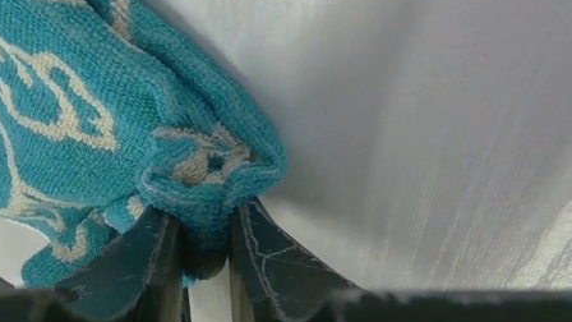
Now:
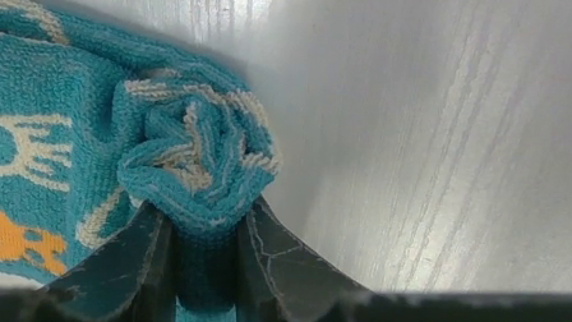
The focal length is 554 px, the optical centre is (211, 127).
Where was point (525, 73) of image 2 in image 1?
[554, 208]
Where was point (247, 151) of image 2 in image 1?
moved
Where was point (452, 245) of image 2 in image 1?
out of view
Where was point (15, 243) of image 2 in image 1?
hidden
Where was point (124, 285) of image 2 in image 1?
on the gripper
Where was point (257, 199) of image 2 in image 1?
on the gripper
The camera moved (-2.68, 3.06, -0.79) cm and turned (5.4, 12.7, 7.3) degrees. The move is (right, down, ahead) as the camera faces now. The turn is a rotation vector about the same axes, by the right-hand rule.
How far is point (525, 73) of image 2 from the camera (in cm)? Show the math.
In image 1: (554, 208)
Lens distortion: small
Corrected for the turn = (554, 208) rotated by (-5.4, -12.7, -7.3) degrees = (416, 218)
Shift in y = 218 - 73 = 145 px
Pixels from centre = 218 - 127 = 91 px
Depth = (focal length * move down - pixels from centre * move ahead) / shift = (554 * 3.06 - 91 * (-0.79)) / 145 = (1695.24 - (-71.89)) / 145 = 1767.13 / 145 = 12.2 cm
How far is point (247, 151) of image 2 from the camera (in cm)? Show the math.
In image 1: it moved, so can't triangulate
Depth: about 13.7 cm
